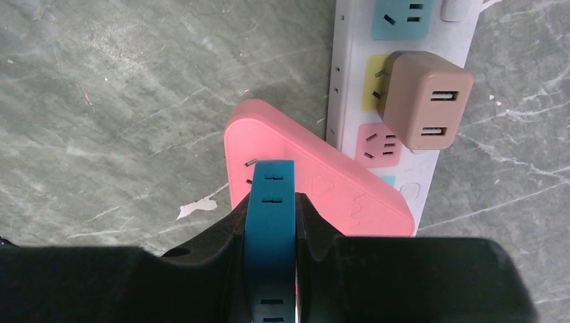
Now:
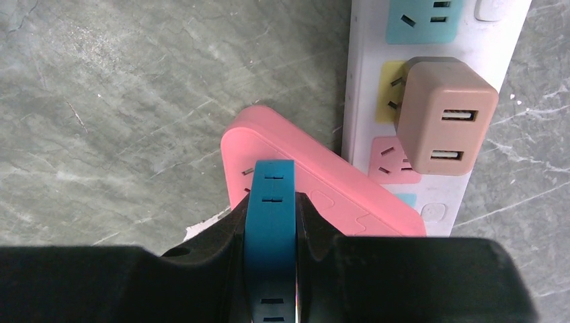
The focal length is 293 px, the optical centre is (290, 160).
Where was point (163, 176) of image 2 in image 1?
[160, 156]
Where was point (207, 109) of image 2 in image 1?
[201, 96]
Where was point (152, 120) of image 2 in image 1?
[152, 104]
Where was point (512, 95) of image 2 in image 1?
[491, 96]
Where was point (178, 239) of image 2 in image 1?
[172, 217]
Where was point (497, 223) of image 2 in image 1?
[482, 223]
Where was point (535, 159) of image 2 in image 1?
[518, 160]
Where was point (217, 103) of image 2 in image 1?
[210, 91]
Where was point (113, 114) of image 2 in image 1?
[117, 97]
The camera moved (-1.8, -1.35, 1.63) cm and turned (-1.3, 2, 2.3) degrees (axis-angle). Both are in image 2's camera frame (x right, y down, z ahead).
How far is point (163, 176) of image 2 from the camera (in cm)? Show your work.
Match in image 1: (160, 156)
Lens distortion: small
Corrected for the turn = (160, 156) rotated by (1.3, -2, -2.3) degrees = (147, 155)
Shift in y = 155 - 176 = -21 px
Pixels from centre = 155 - 160 = -5 px
Depth = (focal length · move down - pixels from centre · move ahead) / shift = (293 · (-1.35) - (-5) · 1.63) / (-21) = (-395.55 - (-8.15)) / (-21) = -387.4 / (-21) = 18.4 cm
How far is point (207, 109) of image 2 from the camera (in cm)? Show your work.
Match in image 1: (201, 96)
Lens distortion: small
Corrected for the turn = (201, 96) rotated by (1.3, -2, -2.3) degrees = (187, 92)
Shift in x = 187 - 207 = -20 px
Pixels from centre = 187 - 290 = -103 px
Depth = (focal length · move right - pixels from centre · move ahead) / shift = (293 · (-1.8) - (-103) · 1.63) / (-20) = (-527.4 - (-167.89)) / (-20) = -359.51 / (-20) = 18.0 cm
